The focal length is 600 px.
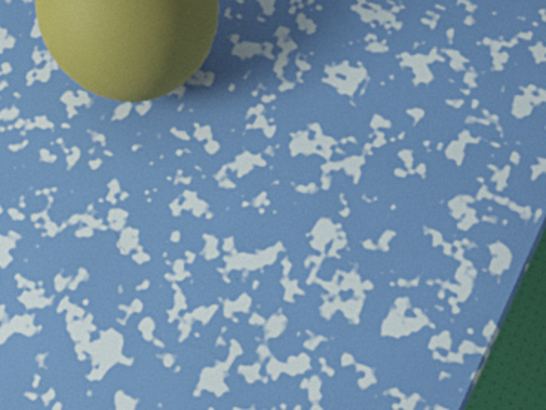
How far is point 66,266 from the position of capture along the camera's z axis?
0.200 m

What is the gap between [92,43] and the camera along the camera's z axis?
0.178 m

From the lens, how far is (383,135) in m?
0.222

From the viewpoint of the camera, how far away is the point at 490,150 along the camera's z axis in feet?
0.727

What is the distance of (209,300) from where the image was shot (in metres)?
0.198

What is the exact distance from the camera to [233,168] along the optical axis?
0.708 ft

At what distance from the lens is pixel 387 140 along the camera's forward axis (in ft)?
0.727

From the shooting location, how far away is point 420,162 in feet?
0.719
